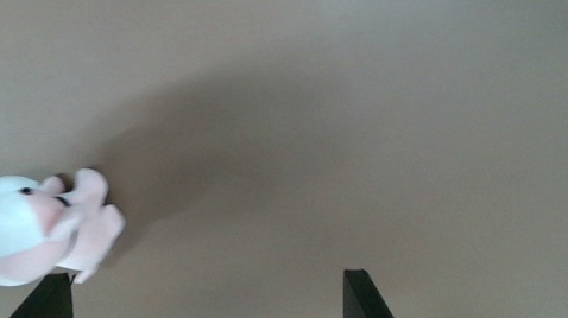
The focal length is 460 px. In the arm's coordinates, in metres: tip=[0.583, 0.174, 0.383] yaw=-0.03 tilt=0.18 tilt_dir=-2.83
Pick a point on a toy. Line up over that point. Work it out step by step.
Toy: pixel (25, 228)
Where the gripper would land: (281, 104)
Offset right in the picture ≈ -0.242 m
Offset up in the picture ≈ -0.103 m
Picture right, in the arm's axes = (cos(yaw), sin(yaw)) = (cos(-0.03), sin(-0.03)) = (1.000, -0.030)
Picture up, in the arm's axes = (-sin(yaw), cos(yaw)) = (0.030, 1.000)
Move = offset right × picture right + offset up × picture up = -0.242 × (1.000, -0.030) + (-0.103) × (0.030, 1.000) = (-0.245, -0.096) m
New position = tip + move = (0.583, 0.174) + (-0.245, -0.096) = (0.338, 0.078) m
Length of the move = √((-0.245)² + (-0.096)²) = 0.263 m
Already lined up (within 0.02 m)? 0.263 ≥ 0.02, so no
